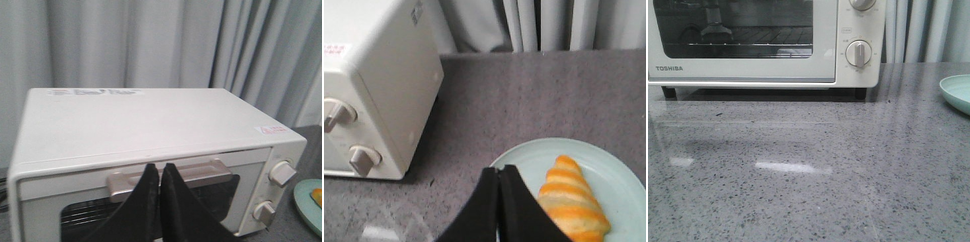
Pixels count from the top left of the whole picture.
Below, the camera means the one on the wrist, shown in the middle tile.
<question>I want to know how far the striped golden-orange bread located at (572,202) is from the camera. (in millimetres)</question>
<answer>342 millimetres</answer>
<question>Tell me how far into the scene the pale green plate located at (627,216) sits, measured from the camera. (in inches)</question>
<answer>14.6 inches</answer>
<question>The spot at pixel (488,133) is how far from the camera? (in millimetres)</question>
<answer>489 millimetres</answer>
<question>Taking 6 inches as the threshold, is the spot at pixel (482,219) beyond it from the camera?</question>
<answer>no</answer>
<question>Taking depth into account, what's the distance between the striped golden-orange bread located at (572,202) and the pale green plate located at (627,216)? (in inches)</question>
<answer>3.2 inches</answer>
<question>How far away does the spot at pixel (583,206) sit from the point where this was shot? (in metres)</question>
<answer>0.338 metres</answer>
